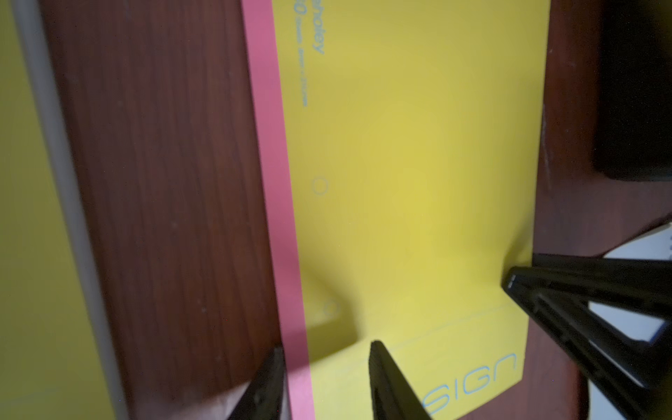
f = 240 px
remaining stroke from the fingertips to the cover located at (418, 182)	41 mm
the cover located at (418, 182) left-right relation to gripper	right
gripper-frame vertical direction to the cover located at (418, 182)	up
